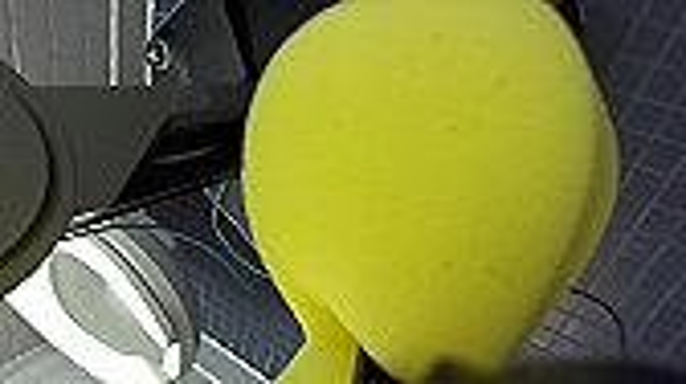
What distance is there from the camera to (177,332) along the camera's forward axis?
2.409 feet

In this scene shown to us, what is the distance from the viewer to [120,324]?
0.875 metres

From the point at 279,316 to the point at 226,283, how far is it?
20.1 centimetres

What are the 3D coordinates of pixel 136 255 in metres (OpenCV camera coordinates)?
(-0.399, 0.122, 0.722)

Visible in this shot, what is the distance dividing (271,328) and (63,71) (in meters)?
0.967

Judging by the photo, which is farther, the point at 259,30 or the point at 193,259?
the point at 193,259

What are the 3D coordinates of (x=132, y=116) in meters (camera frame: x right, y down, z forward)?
(-0.139, -0.055, 0.246)

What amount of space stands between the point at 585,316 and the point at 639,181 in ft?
0.943

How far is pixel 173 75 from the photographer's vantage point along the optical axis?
2.147 feet

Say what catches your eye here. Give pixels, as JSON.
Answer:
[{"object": "sponge", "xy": [430, 185]}]

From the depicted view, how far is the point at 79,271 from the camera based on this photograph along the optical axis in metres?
0.847

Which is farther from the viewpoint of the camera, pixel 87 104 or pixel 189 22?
pixel 189 22

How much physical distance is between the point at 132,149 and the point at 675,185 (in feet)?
2.636

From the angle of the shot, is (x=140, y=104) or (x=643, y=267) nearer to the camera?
(x=140, y=104)

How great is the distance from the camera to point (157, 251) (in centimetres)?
73.7

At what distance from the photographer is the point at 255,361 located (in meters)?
1.167

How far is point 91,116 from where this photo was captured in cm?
22.6

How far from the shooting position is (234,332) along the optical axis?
1.173 metres
